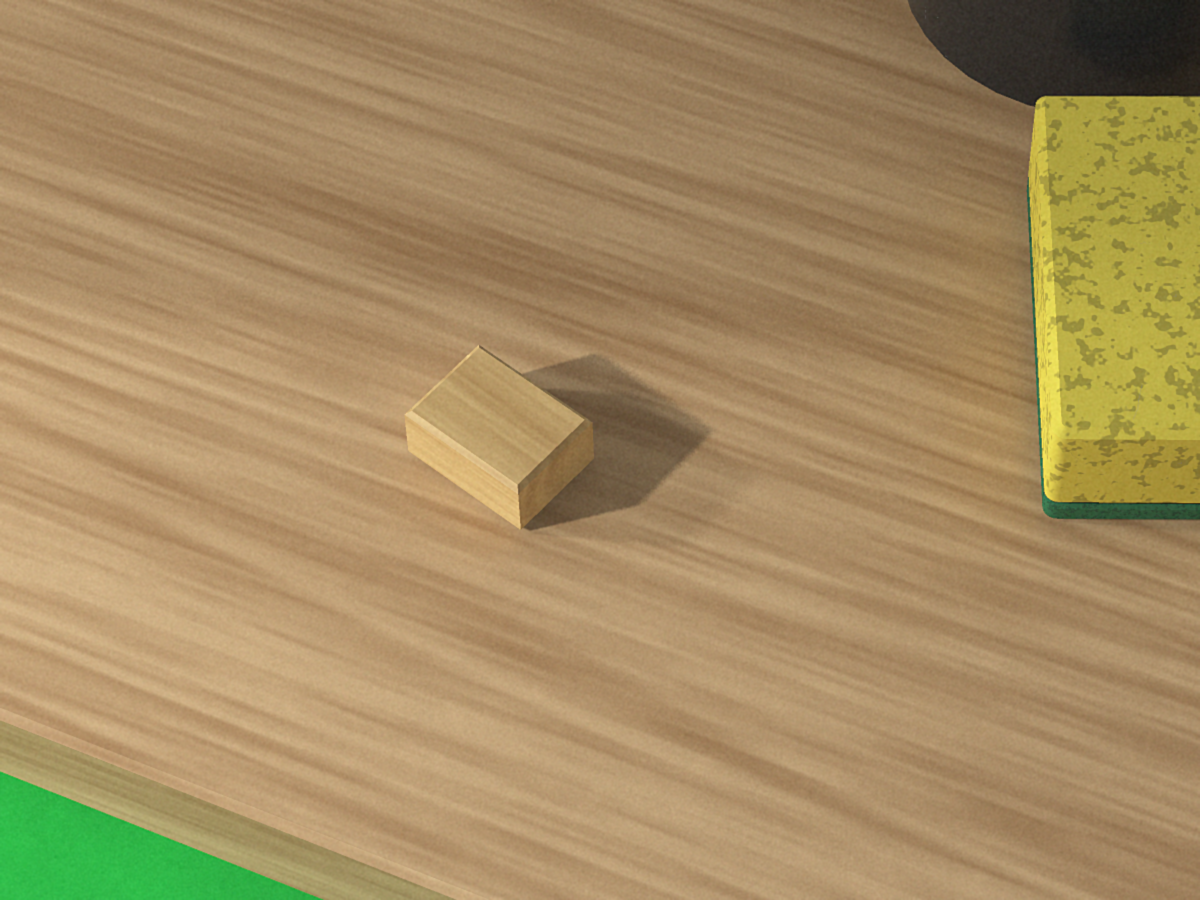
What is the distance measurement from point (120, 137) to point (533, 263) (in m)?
0.113

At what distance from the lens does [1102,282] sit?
92.5 centimetres

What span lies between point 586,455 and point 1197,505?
143 millimetres

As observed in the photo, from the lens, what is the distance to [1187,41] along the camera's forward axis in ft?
3.218

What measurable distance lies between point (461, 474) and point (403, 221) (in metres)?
0.084

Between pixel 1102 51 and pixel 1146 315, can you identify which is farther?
pixel 1102 51

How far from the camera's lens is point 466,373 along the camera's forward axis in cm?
93.6

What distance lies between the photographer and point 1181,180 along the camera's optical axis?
942 millimetres

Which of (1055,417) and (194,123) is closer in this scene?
(1055,417)

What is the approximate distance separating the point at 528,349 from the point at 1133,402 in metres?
0.151

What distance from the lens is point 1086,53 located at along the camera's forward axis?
0.980 metres

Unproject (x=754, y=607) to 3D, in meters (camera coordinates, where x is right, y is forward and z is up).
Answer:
(0.036, 0.918, -0.036)

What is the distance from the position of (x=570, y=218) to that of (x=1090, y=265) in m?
0.135

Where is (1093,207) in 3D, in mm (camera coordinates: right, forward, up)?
(117, 938, 57)

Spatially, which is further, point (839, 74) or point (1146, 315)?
point (839, 74)

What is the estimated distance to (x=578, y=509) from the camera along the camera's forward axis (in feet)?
3.066

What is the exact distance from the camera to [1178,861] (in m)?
0.877

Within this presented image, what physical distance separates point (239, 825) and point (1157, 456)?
225 mm

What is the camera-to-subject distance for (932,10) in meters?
1.005

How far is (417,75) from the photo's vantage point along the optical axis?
39.85 inches

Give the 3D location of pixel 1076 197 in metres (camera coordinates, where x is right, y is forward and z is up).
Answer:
(0.113, 0.940, 0.060)
